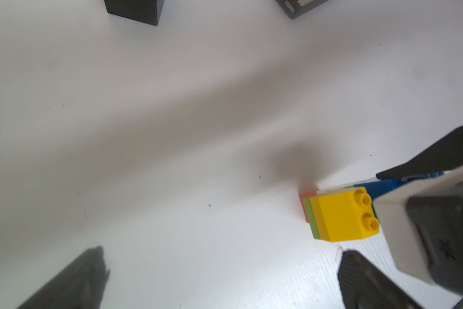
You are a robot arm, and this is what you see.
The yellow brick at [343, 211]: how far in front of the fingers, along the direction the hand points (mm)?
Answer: 80
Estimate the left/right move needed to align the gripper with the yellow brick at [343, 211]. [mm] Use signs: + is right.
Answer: 96
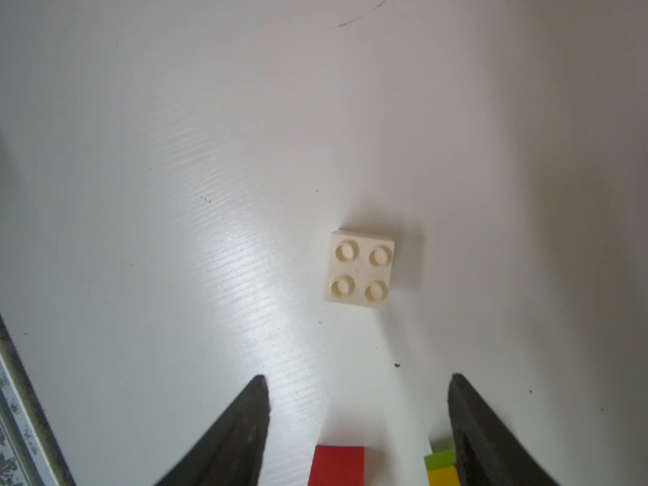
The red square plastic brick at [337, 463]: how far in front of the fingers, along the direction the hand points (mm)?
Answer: 30
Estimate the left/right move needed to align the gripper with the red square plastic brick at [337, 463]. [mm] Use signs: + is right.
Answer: -14
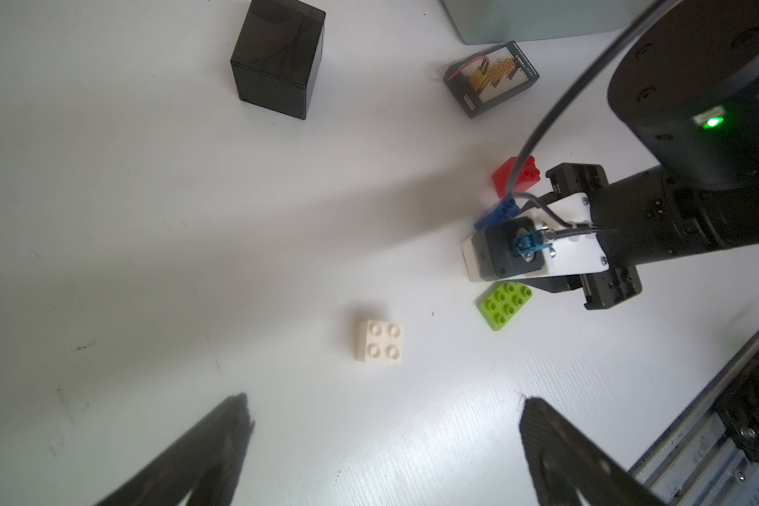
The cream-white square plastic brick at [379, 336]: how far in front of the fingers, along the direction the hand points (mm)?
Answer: 113
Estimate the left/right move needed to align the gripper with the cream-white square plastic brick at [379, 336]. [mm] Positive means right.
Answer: -5
